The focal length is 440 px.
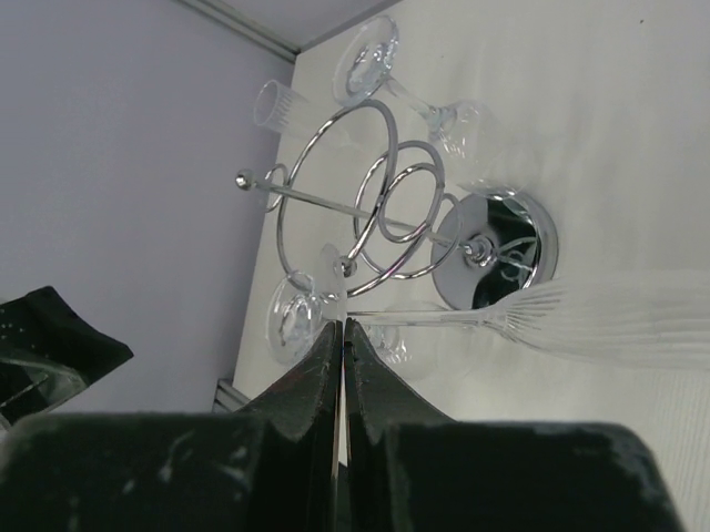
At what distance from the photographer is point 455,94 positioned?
22.07 inches

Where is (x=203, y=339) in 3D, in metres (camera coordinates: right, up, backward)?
(-0.314, -0.146, -0.902)

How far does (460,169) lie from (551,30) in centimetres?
22.2

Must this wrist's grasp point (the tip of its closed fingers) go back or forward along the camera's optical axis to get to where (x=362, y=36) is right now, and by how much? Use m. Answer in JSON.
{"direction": "forward", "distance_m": 0.180}

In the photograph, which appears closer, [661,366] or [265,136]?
[661,366]

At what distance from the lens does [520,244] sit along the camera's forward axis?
0.440 meters

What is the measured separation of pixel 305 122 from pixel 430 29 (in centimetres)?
24.5

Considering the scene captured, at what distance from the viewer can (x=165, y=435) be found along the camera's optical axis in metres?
0.033

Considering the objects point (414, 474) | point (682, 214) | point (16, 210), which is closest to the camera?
point (414, 474)

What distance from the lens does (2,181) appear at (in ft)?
2.218

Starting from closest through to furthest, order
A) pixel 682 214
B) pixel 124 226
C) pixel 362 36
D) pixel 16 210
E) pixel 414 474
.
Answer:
pixel 414 474 < pixel 362 36 < pixel 682 214 < pixel 16 210 < pixel 124 226

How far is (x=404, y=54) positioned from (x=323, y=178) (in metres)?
0.236

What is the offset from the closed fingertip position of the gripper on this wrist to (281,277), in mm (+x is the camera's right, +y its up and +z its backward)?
(-133, 5, -660)

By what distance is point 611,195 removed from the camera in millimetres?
394

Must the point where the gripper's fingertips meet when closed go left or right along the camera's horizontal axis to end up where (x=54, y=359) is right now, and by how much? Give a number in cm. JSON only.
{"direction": "left", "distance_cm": 25.0}

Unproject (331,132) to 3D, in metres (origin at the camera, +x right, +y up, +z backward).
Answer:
(-0.041, 0.240, -0.760)

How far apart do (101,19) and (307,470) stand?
3.048ft

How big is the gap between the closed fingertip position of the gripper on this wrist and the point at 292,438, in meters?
0.107

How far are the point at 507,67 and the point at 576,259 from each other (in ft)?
0.818

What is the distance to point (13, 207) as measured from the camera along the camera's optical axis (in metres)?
0.687

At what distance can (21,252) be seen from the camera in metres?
0.698

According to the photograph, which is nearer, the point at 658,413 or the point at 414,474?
the point at 414,474

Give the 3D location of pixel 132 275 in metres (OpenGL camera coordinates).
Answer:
(-0.414, -0.011, -0.806)

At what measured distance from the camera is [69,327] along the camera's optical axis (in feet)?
1.229

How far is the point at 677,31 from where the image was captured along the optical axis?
0.376 metres

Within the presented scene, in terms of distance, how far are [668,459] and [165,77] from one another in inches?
36.18

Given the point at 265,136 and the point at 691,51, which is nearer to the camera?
the point at 691,51
